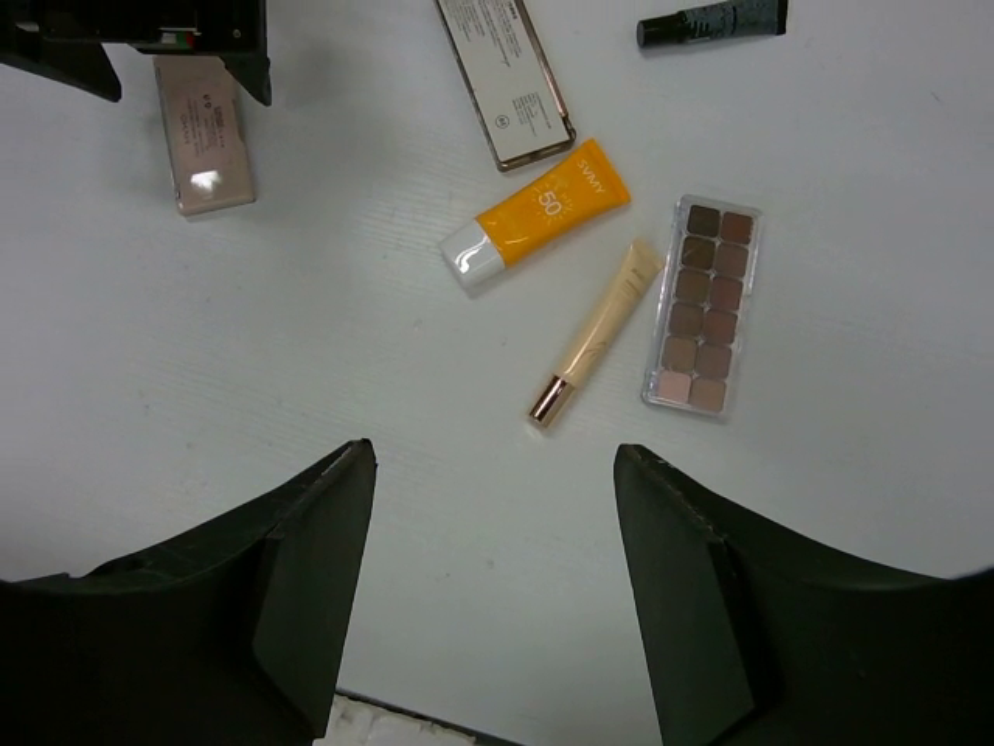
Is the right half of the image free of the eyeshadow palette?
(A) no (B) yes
A
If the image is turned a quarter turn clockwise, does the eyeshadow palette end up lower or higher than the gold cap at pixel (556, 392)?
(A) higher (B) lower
B
